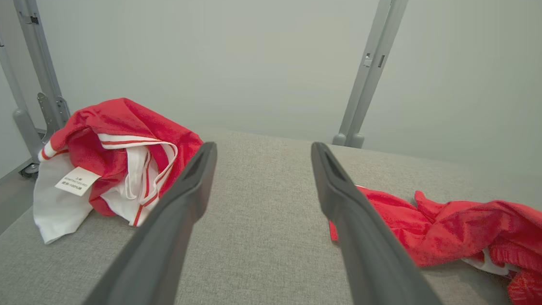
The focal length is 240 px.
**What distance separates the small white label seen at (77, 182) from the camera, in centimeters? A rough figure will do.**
approximately 21 centimeters

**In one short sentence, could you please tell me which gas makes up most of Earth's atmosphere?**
Nitrogen makes up most of Earth's atmosphere.

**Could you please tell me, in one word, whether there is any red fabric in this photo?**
Yes

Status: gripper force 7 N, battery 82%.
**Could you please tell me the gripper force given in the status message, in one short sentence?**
The gripper force is 7 N.

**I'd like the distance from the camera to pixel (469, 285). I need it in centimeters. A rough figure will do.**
approximately 26 centimeters

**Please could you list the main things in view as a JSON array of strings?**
["red and white fabric item on the left", "white tag", "red fabric item on the right", "two dark gripper fingers", "grey surface", "pale wall or panel", "metal frame posts"]

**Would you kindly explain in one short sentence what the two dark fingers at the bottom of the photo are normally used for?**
They are normally used for gripping and picking up objects.

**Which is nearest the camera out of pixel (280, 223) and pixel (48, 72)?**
pixel (280, 223)

